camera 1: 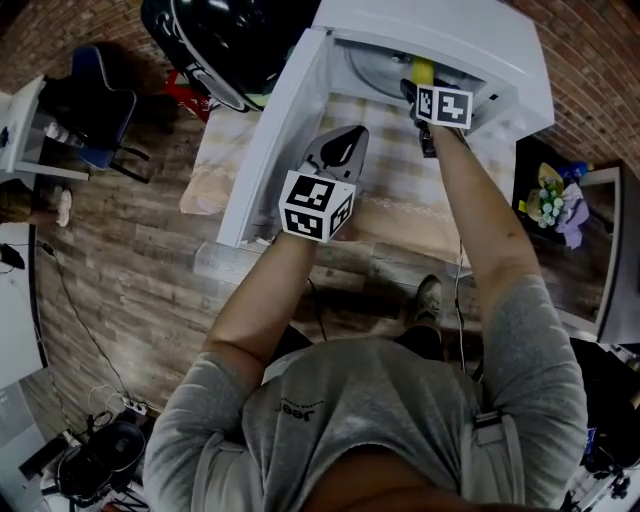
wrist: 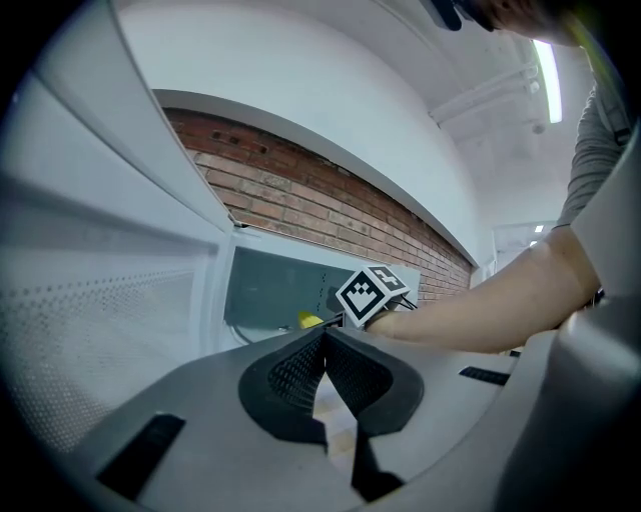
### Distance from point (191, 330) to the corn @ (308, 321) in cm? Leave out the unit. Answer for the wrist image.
25.7

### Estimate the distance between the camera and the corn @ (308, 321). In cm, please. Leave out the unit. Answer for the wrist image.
33.5

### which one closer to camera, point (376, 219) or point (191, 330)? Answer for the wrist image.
point (191, 330)

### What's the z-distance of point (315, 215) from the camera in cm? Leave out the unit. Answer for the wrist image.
58.0

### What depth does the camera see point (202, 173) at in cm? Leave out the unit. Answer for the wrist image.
38.8

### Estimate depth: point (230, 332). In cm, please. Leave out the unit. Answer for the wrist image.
26.8

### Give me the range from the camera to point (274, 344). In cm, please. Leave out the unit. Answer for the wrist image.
8.1

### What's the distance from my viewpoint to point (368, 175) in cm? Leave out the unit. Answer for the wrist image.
61.1

